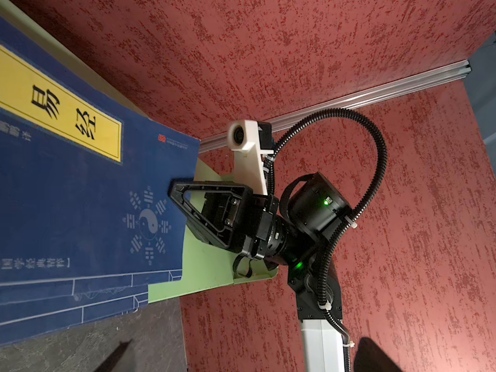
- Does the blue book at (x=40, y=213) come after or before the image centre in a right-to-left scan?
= after
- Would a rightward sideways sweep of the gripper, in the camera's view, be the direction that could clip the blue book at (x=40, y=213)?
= no
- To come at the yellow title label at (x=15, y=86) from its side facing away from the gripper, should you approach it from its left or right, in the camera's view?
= left
